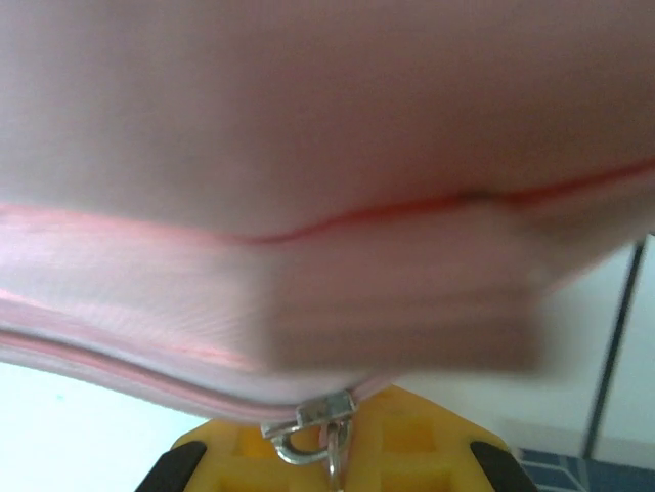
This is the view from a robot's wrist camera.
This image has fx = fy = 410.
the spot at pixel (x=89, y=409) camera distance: 122 millimetres.
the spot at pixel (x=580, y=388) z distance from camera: 131 millimetres.
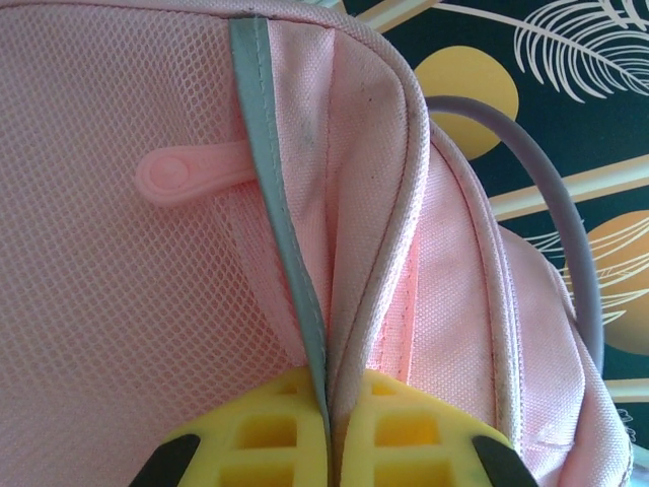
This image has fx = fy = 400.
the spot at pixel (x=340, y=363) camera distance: 78 millimetres.
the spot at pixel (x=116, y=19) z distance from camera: 118 millimetres.
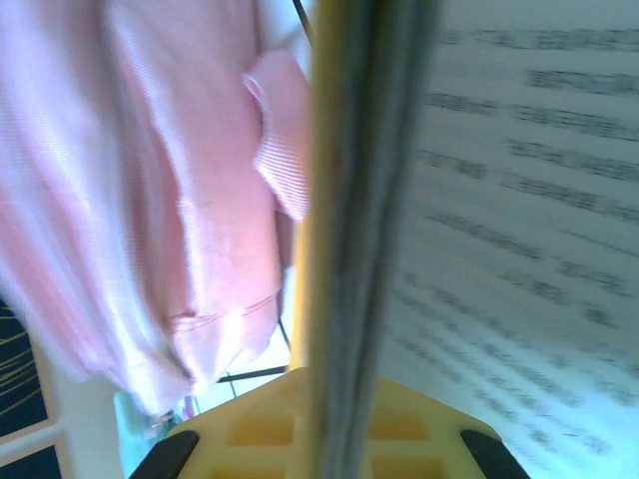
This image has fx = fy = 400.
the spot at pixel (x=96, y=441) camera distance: 671 millimetres.
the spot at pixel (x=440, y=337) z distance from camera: 138 millimetres.
